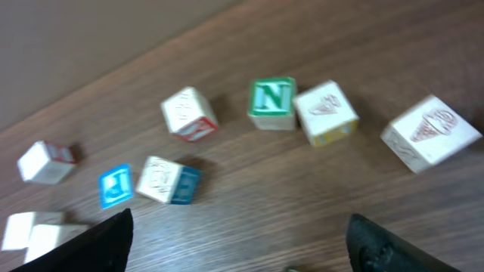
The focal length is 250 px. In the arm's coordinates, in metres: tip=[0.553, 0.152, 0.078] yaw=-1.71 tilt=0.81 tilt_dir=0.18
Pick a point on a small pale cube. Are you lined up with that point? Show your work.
Small pale cube: pixel (187, 110)
Where the gripper would land if it went straight down: (278, 222)
Error right in the image ≈ -0.063 m
Error up in the image ≈ 0.081 m
Image right, in the arm's axes = (cos(yaw), sin(yaw)) = (cos(-1.71), sin(-1.71)) = (-0.139, -0.990)
Image up, in the arm's axes = (-sin(yaw), cos(yaw)) = (0.990, -0.139)
Move = error right * image right + error up * image up = -0.063 * (-0.139, -0.990) + 0.081 * (0.990, -0.139) = (0.089, 0.051) m
Goal = tip + move = (0.553, 0.152) + (0.089, 0.051) = (0.642, 0.203) m
Distance to move = sqrt(0.089^2 + 0.051^2) = 0.103 m
Lined up (within 0.02 m)? 0.103 >= 0.02, so no
